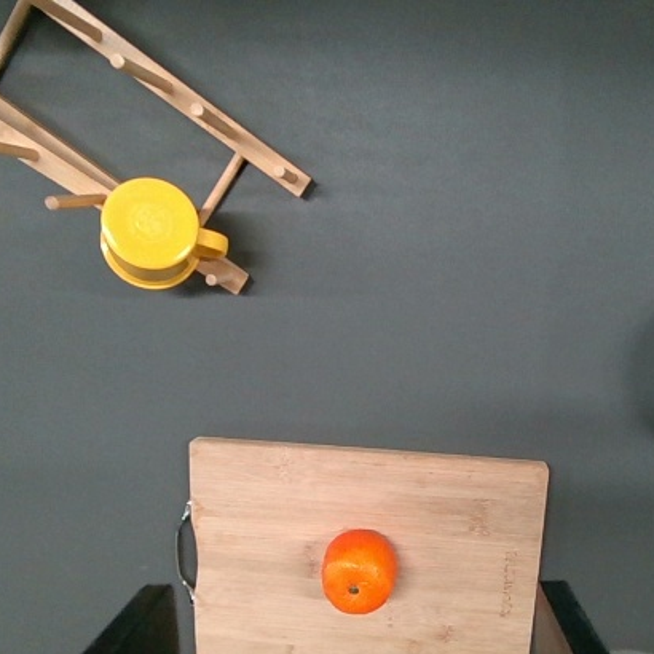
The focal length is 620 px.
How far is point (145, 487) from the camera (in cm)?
60.3
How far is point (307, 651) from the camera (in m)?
0.610
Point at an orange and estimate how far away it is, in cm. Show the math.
Position in the image: (359, 559)
Edge pixels: (359, 530), (359, 613)
Span in the image = 613 - 530 = 83 px
Real span: about 7.1 cm
Distance = focal length * real span / span in the image = 620 * 7.1 / 83 = 53.0 cm
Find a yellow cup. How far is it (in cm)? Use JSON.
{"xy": [155, 240], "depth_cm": 44.7}
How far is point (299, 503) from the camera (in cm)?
57.8
